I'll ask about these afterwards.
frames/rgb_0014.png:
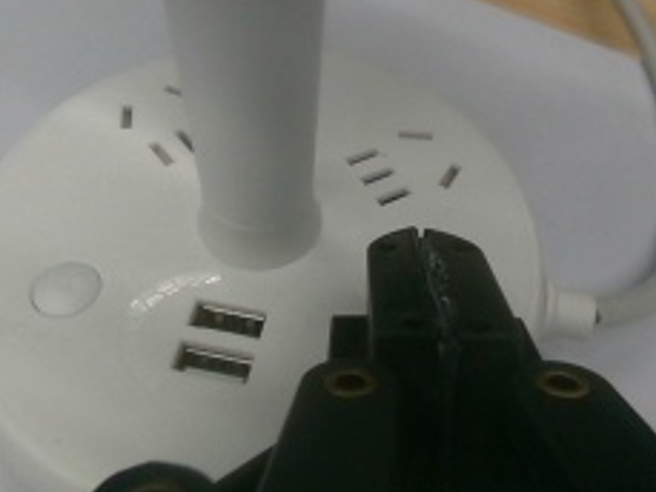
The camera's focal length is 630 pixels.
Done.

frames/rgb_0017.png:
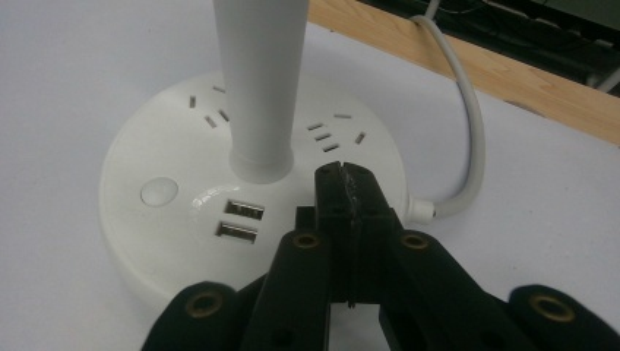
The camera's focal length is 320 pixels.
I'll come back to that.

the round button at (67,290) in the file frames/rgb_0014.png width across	1.2cm
